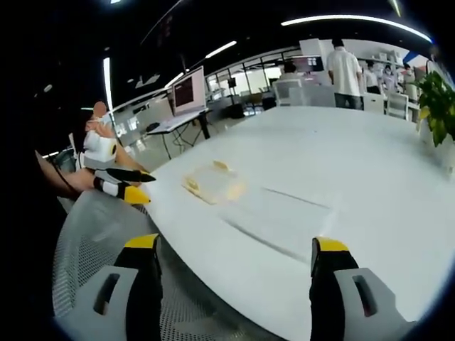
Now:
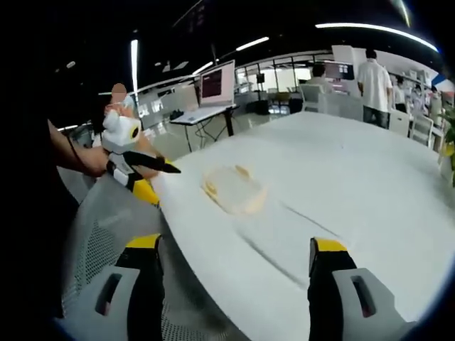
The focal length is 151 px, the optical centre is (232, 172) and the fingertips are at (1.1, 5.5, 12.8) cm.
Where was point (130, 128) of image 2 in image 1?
[109, 145]
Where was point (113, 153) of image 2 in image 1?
[98, 169]
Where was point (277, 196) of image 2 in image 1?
[257, 182]
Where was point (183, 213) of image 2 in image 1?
[170, 212]
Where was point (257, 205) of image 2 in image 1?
[238, 192]
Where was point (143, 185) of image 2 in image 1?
[133, 189]
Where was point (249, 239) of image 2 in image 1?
[234, 223]
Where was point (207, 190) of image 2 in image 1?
[189, 187]
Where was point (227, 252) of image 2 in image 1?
[214, 238]
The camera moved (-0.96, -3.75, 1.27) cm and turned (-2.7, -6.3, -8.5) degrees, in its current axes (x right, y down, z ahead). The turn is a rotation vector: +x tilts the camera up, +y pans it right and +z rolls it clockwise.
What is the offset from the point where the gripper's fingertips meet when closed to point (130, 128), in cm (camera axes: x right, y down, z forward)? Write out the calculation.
Match in image 1: (109, 145)
Lens distortion: too large to triangulate
Estimated depth ≈ 23.0 cm
Right of the camera ≈ -19.5 cm
Down from the camera ≈ -8.5 cm
Offset = (right, down, depth) − fingertips = (-19.5, -8.5, 23.0) − (1.1, 5.5, 12.8) = (-20.6, -14.0, 10.2) cm
Would closing now pinch that exact spot? no
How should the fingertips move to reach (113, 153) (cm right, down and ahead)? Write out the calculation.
Match in image 1: (98, 169)
Lens distortion: too large to triangulate
Estimated depth ≈ 21.7 cm
Right of the camera ≈ -22.6 cm
Down from the camera ≈ -3.7 cm
Offset = (right, down, depth) − fingertips = (-22.6, -3.7, 21.7) − (1.1, 5.5, 12.8) = (-23.7, -9.2, 8.9) cm
Would closing now pinch that exact spot? no
